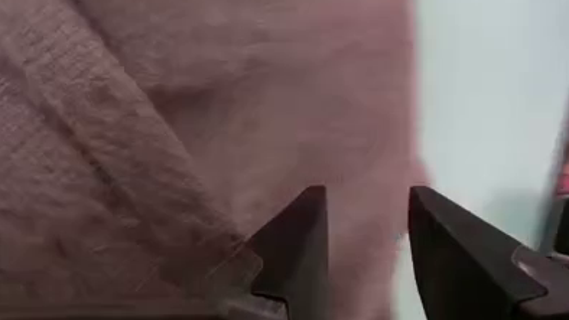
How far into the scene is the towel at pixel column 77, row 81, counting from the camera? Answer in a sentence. That's 112 millimeters.
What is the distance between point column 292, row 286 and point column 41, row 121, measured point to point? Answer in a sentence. My estimate is 77 millimeters.
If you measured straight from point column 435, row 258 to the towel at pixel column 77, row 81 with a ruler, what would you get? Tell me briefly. Just about 89 millimeters.
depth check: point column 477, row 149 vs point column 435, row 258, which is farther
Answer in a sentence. The farther one is point column 477, row 149.
